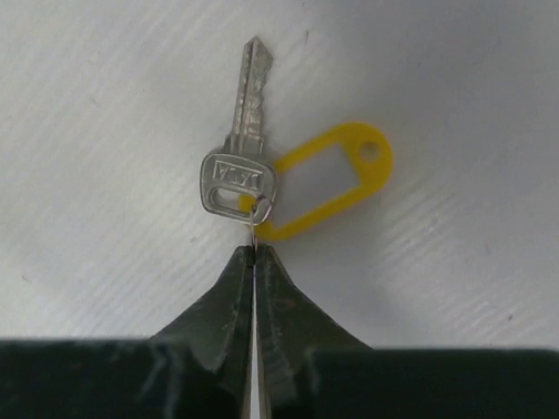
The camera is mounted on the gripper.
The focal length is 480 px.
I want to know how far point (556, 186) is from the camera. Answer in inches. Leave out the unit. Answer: 5.4
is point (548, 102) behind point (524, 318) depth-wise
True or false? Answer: false
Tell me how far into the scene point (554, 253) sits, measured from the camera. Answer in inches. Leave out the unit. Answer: 5.7
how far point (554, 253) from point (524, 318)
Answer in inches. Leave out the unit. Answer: 0.9
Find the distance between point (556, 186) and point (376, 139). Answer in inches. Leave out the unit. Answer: 2.1
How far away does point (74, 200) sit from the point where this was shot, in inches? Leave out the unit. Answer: 6.2
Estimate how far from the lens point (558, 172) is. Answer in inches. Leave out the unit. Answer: 5.4
